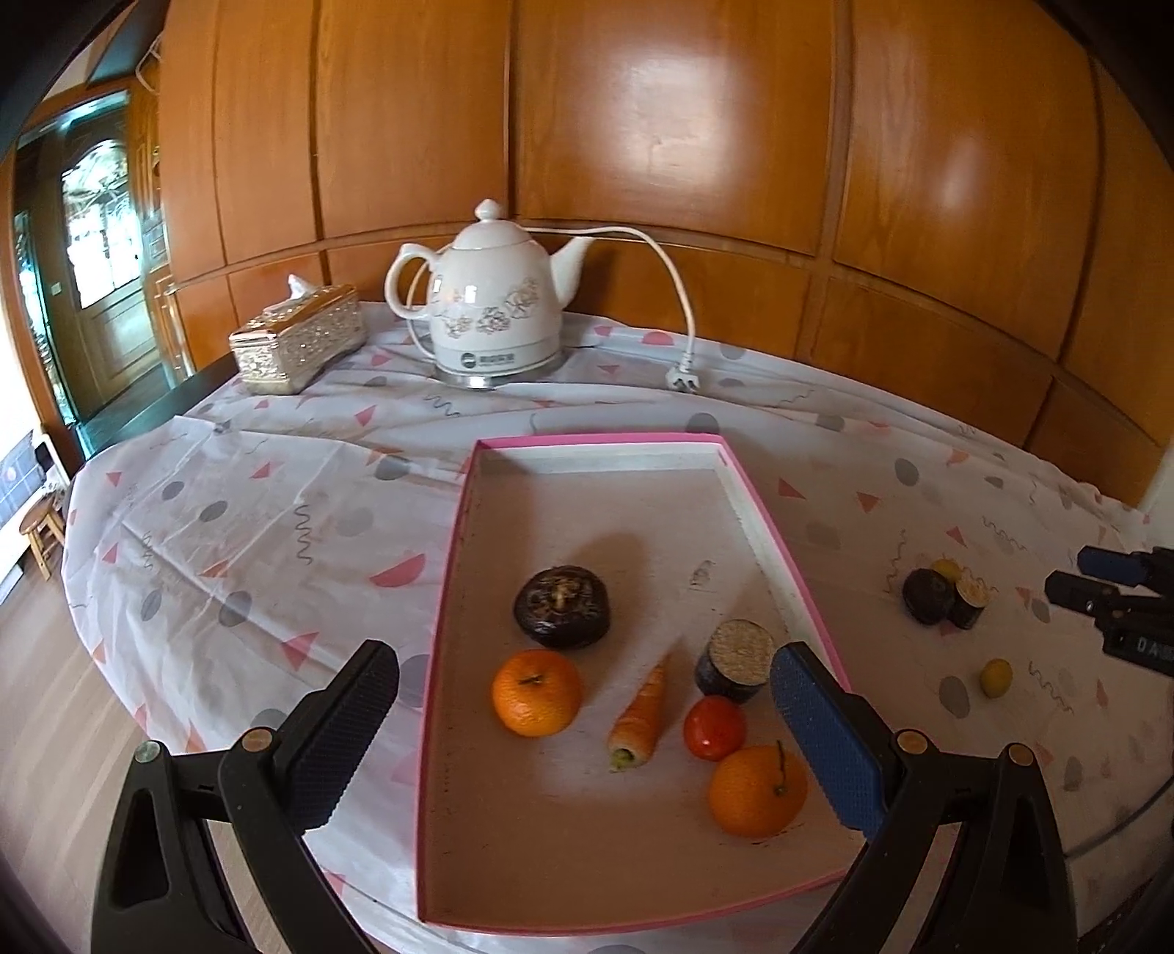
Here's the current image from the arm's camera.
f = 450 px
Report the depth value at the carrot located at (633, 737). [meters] About 0.167m.
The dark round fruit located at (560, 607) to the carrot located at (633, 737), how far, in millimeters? About 72mm.
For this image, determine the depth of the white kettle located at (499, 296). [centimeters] About 39.6cm.
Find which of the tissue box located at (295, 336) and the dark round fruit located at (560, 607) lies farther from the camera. The tissue box.
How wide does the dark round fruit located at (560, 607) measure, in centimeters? About 4.6cm.
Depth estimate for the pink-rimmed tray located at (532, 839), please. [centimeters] About 14.9cm.
